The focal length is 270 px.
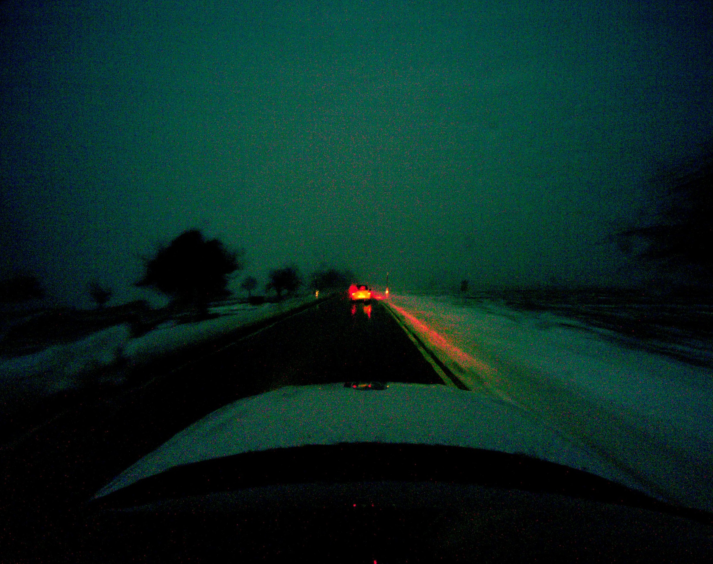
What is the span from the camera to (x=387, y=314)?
12.4 metres

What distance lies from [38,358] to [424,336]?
987 centimetres

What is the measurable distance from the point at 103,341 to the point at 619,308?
22746 millimetres

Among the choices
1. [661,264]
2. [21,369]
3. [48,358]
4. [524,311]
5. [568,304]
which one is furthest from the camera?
[568,304]

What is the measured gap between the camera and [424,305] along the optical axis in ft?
55.5

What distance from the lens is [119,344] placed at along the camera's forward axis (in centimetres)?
831

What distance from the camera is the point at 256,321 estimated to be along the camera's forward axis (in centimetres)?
1016

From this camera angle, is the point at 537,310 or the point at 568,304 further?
the point at 568,304

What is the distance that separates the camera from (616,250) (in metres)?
8.83

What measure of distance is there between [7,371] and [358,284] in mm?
18148

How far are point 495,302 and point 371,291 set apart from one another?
914 cm

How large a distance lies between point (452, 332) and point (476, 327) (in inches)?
63.7

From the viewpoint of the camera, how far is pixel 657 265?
8.30m

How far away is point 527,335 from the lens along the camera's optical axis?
7.57 metres

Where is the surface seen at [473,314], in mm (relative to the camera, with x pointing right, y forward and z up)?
(5492, 12433, -1515)

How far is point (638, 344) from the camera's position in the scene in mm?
6053

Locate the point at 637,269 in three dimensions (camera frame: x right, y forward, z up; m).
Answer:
(9.88, 9.20, 0.44)

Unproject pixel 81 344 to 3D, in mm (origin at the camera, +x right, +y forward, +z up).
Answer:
(-9099, 9069, -2035)

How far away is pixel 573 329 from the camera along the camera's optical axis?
26.6 feet

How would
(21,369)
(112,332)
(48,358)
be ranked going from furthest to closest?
(112,332) → (48,358) → (21,369)

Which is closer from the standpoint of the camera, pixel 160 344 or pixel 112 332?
pixel 160 344

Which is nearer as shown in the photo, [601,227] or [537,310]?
[601,227]

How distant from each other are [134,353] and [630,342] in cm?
1115
